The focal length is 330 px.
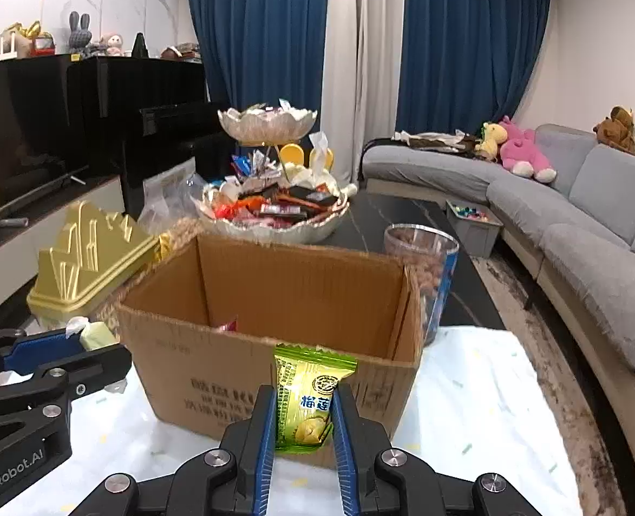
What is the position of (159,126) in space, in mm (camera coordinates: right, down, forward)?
(-864, -769, 1630)

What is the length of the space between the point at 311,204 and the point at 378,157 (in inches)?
58.96

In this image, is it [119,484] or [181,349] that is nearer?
[119,484]

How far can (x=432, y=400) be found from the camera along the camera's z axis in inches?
13.37

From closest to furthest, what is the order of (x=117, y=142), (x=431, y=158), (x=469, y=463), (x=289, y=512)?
(x=289, y=512) < (x=469, y=463) < (x=117, y=142) < (x=431, y=158)

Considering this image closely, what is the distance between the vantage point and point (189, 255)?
0.34m

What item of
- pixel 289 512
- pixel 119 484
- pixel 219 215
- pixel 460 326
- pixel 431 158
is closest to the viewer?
pixel 119 484

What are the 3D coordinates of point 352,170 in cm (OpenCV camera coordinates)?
(27.7, -69.3, 255.9)

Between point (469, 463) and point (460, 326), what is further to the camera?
point (460, 326)

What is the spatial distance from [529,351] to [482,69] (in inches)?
88.47

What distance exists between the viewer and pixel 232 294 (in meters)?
0.37

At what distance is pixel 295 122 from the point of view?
58.3 cm

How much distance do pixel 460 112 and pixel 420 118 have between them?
1.139 feet

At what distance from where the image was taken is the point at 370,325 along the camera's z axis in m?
0.35

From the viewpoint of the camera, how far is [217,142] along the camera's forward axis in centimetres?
224.5

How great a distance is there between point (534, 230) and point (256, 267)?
1265 millimetres

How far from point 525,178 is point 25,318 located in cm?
282.5

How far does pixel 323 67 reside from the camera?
2271 mm

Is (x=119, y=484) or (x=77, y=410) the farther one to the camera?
(x=77, y=410)

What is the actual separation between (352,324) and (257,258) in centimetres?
12.4

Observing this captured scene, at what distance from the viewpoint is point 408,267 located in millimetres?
309

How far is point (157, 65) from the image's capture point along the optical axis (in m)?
1.81

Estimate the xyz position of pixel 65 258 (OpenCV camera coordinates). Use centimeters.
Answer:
(-30.3, -1.1, 32.2)
